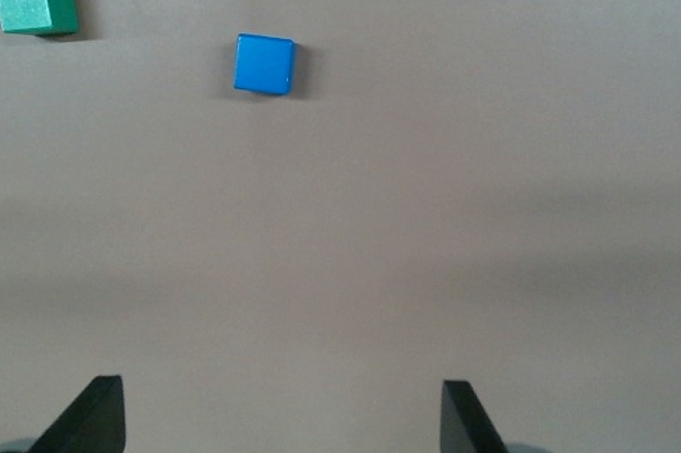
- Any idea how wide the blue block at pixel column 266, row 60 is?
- It's about 5.1 cm across.
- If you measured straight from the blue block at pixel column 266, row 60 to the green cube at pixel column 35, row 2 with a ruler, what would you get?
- About 21.6 cm.
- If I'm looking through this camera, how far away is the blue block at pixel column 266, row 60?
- 49.5 cm from the camera.
